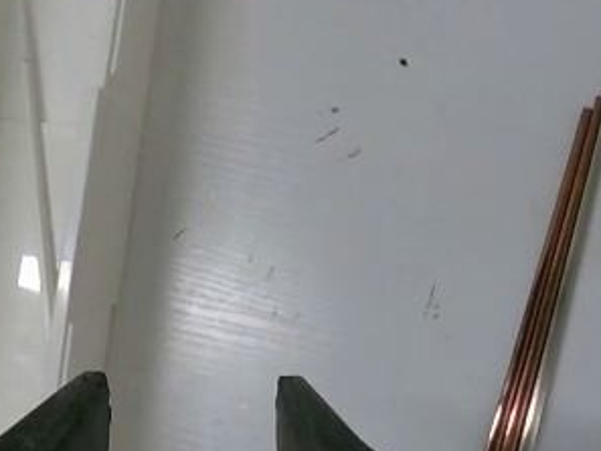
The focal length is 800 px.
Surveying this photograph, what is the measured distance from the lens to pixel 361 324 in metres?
0.343

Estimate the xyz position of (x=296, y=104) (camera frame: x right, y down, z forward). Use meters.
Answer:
(-0.003, -0.054, 0.364)

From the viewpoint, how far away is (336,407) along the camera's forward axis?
339 mm

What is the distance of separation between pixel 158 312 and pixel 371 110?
131 mm

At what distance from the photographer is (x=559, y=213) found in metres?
0.337

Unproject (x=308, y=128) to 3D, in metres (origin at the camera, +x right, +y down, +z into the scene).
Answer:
(0.003, -0.043, 0.362)

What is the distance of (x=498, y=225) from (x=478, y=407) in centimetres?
7.6

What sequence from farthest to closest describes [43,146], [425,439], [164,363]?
[43,146] > [164,363] > [425,439]

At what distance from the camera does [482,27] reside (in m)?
0.356

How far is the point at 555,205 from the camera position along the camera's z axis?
1.111 feet

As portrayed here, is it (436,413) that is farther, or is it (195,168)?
(195,168)

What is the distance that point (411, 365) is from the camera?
337mm

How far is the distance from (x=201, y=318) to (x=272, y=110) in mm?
100

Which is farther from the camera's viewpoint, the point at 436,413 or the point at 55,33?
the point at 55,33

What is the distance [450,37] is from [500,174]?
0.064m

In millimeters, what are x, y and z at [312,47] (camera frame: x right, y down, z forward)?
(5, -80, 367)

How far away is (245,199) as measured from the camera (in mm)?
361

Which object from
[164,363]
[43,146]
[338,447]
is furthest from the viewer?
[43,146]

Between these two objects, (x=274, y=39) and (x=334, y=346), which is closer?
(x=334, y=346)

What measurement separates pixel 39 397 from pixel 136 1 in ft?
0.614

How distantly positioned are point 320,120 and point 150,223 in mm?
91

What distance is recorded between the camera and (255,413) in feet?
1.130

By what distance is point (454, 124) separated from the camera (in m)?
0.351
